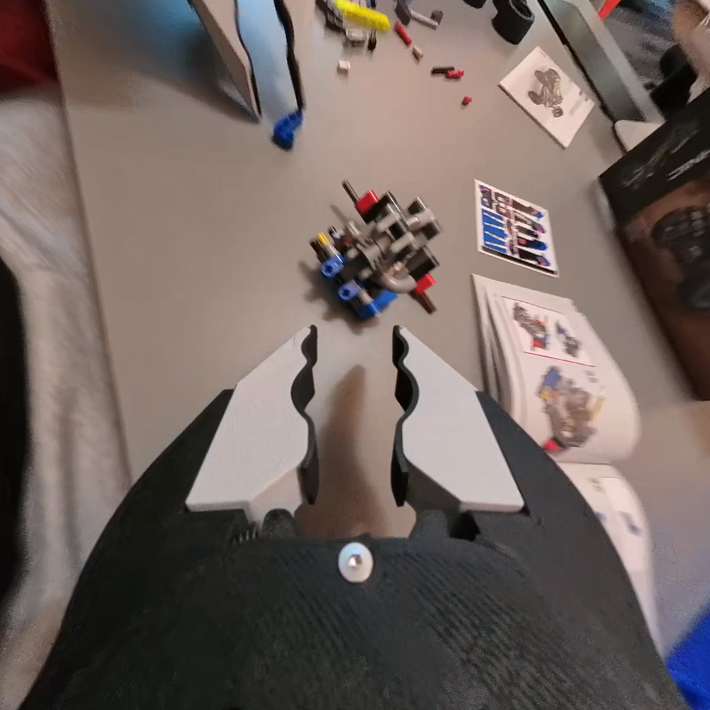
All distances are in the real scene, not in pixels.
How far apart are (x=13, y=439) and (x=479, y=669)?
206mm

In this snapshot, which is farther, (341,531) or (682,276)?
(682,276)

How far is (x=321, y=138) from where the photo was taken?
22.2cm

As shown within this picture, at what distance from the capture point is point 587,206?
320 mm

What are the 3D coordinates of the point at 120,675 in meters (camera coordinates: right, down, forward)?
(-0.030, 0.042, 0.039)

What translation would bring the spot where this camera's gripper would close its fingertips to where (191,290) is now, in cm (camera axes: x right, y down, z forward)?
(-8.8, -2.0, 0.7)

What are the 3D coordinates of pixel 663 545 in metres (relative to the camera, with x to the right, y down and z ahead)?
(0.220, 0.136, 0.212)

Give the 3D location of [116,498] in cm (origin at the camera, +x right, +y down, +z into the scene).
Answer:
(-12.7, 7.6, 15.9)

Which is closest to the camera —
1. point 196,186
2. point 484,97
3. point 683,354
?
point 196,186

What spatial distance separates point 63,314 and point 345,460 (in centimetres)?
18.5

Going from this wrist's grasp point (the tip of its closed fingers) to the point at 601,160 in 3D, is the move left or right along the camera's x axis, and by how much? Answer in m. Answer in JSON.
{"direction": "right", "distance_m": 0.300}

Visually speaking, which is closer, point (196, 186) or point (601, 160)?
point (196, 186)

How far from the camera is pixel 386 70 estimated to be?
0.892 feet

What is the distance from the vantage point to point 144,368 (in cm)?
14.2

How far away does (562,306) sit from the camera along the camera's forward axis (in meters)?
0.255

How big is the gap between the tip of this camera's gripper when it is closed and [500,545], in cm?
11.2

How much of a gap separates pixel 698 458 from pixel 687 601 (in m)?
0.115

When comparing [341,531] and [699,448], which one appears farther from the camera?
[699,448]

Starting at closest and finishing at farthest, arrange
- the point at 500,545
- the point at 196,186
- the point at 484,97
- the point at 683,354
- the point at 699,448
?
the point at 500,545, the point at 196,186, the point at 699,448, the point at 683,354, the point at 484,97

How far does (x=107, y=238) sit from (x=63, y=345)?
68 mm

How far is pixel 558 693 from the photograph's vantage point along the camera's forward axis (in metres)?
0.038

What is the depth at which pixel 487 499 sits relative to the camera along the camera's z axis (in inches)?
2.48

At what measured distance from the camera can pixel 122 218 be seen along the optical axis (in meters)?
0.158

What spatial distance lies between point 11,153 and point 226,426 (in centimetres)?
29.9

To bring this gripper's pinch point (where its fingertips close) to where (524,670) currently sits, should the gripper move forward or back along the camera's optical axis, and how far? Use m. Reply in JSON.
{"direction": "back", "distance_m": 0.113}

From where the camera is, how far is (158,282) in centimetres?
15.5

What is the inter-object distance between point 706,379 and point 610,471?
161mm
